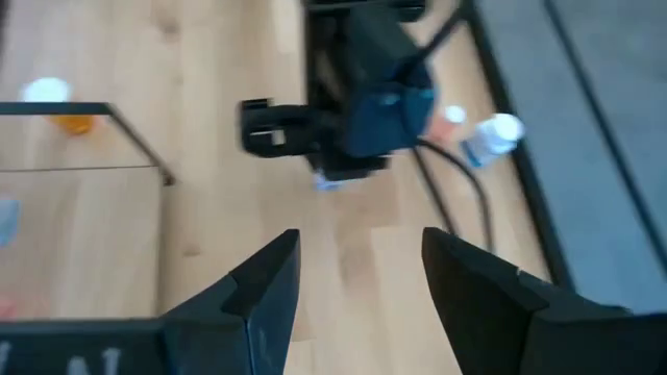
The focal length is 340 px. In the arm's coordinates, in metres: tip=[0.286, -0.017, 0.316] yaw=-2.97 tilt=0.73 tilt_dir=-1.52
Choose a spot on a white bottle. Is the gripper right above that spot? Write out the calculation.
White bottle: pixel (498, 131)
Spot straight below the gripper: (312, 297)
Error right in the picture ≈ 0.228 m
Error up in the picture ≈ 0.199 m
Picture right, in the arm's axes = (cos(yaw), sin(yaw)) = (cos(-2.97), sin(-2.97)) = (-0.985, -0.171)
Picture up, in the arm's axes = (-sin(yaw), cos(yaw)) = (0.171, -0.985)
Move = error right × picture right + error up × picture up = 0.228 × (-0.985, -0.171) + 0.199 × (0.171, -0.985) = (-0.191, -0.235) m
Target = tip + move = (0.286, -0.017) + (-0.191, -0.235) = (0.095, -0.252) m
Distance to move = √((-0.191)² + (-0.235)²) = 0.303 m
Lined up (within 0.02 m)? 0.303 ≥ 0.02, so no
